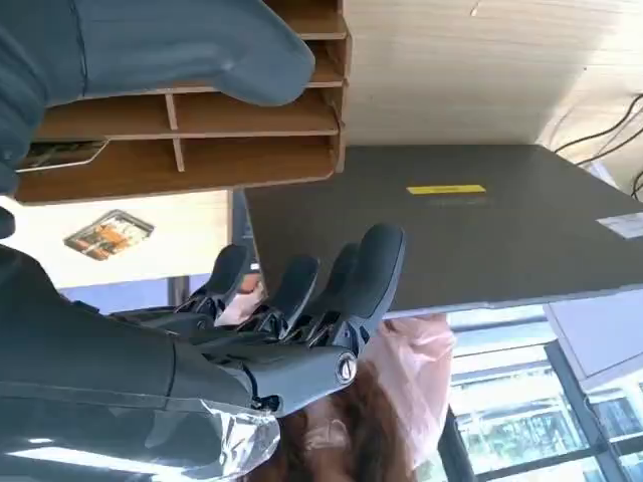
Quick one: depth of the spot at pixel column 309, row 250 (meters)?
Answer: Maybe 0.292m.
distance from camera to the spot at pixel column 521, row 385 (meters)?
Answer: Roughly 3.899m.
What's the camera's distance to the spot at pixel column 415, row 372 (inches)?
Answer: Estimated at 30.2in.
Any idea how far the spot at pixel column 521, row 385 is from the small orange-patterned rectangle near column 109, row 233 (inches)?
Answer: Roughly 164.2in.
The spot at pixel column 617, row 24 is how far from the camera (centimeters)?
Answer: Somewhere near 38.9cm.
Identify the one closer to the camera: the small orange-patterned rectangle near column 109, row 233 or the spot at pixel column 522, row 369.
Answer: the small orange-patterned rectangle near column 109, row 233
